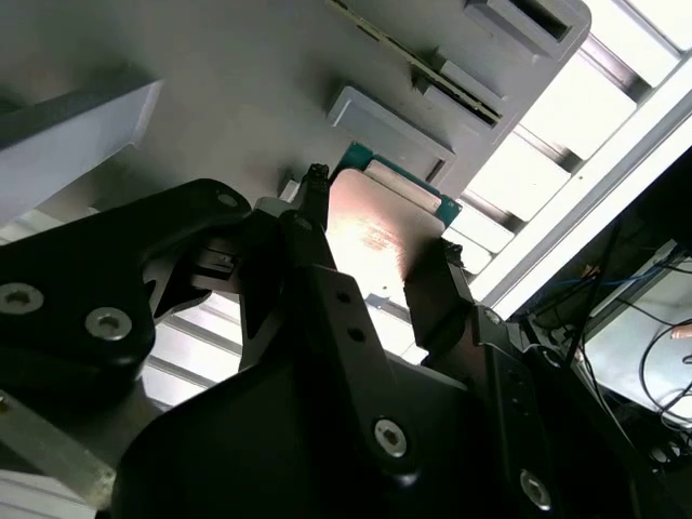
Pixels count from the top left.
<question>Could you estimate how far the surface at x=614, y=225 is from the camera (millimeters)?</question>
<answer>approximately 1155 mm</answer>
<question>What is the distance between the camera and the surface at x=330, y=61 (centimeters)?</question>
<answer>approximately 17.7 cm</answer>
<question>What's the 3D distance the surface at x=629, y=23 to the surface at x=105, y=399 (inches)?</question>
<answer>approximately 8.8 in</answer>
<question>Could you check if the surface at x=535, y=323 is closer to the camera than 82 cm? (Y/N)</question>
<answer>N</answer>
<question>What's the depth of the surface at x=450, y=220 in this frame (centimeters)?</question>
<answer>approximately 14.6 cm</answer>
